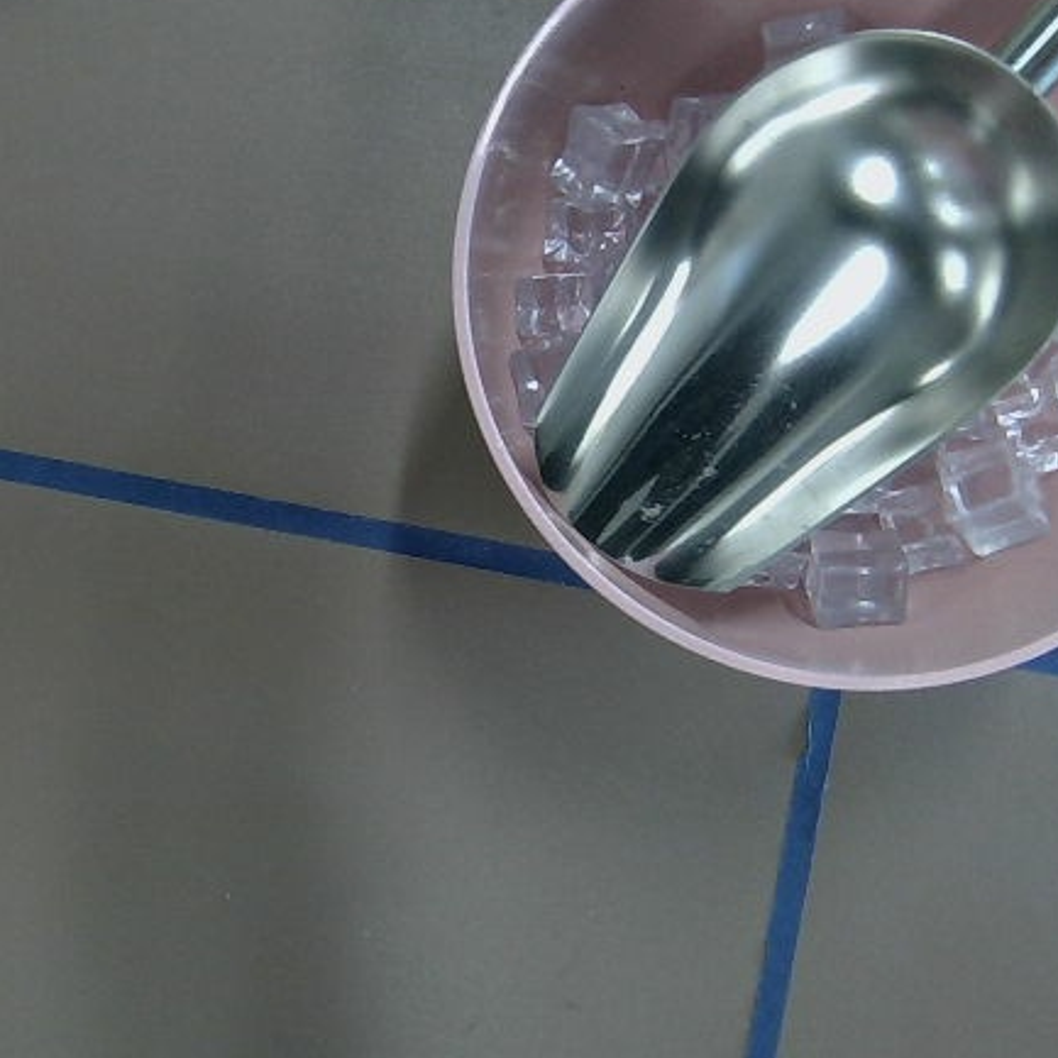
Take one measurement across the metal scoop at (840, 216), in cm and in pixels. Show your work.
Physical size: about 9.7 cm
Edges: (731, 106), (1007, 383)
Size in pixels = sqrt((1007 - 731)^2 + (383 - 106)^2) = 391 px
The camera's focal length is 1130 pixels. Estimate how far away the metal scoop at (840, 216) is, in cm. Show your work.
Distance from the camera = focal length * physical size / size in pixels = 1130 * 9.7 / 391 = 28.0 cm
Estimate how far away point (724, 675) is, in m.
0.370
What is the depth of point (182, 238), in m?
0.373
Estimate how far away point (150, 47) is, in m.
0.374
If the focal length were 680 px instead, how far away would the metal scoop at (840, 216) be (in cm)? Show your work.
Distance from the camera = focal length * physical size / size in pixels = 680 * 9.7 / 391 = 16.9 cm
